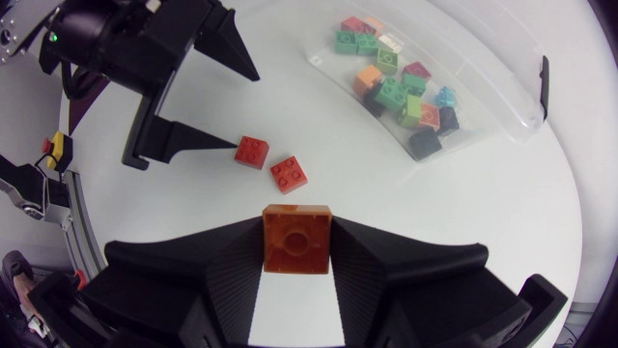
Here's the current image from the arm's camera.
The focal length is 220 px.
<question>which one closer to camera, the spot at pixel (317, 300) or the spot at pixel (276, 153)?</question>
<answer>The spot at pixel (317, 300).</answer>
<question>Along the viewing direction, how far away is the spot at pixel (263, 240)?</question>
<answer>~3.6 inches.</answer>
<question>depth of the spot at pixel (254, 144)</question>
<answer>~9.9 inches.</answer>
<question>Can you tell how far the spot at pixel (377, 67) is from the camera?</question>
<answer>~7.3 inches.</answer>
